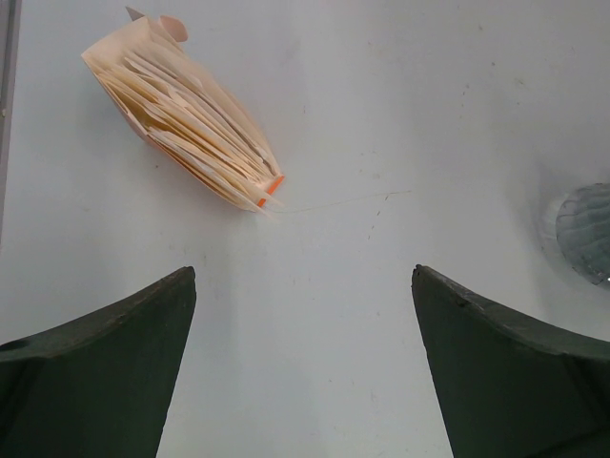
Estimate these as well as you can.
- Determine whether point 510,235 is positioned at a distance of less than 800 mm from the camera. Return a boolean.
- true
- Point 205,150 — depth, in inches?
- 10.7 in
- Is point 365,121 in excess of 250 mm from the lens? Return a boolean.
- true
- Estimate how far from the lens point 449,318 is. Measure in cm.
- 11.3 cm
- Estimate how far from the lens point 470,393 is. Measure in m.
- 0.099 m
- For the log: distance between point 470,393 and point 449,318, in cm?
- 2.2 cm
